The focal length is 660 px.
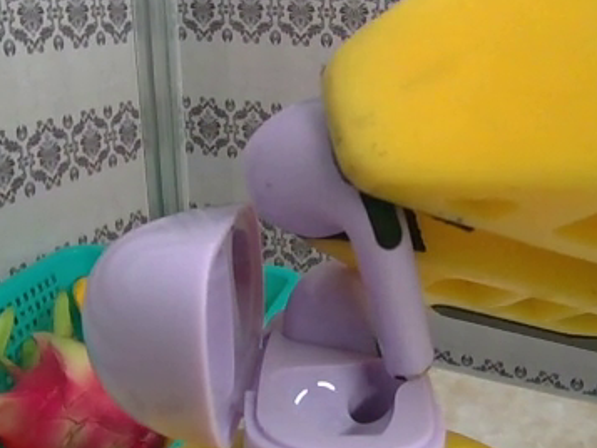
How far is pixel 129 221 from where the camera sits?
0.80 m

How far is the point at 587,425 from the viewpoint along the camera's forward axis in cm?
57.2

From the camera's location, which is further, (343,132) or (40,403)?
(40,403)

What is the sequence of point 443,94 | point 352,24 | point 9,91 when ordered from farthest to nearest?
1. point 352,24
2. point 9,91
3. point 443,94

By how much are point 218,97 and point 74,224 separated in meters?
0.21

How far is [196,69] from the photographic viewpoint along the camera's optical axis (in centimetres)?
77.1

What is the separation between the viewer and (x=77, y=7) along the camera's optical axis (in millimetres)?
677

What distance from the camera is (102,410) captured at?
463 millimetres

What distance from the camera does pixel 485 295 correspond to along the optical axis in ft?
0.31

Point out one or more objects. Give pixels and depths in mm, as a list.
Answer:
- earbud [313,179]: 68 mm

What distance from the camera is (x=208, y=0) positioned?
0.74m

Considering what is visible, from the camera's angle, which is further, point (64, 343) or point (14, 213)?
point (14, 213)

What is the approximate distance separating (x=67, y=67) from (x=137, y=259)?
26.25 inches

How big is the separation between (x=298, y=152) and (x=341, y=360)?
0.082ft

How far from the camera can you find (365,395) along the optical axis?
7.3 centimetres

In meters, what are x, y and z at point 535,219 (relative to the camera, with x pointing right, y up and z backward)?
(0.023, 0.000, -0.063)

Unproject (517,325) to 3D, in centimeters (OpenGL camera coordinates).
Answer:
(3.5, -1.6, -10.4)
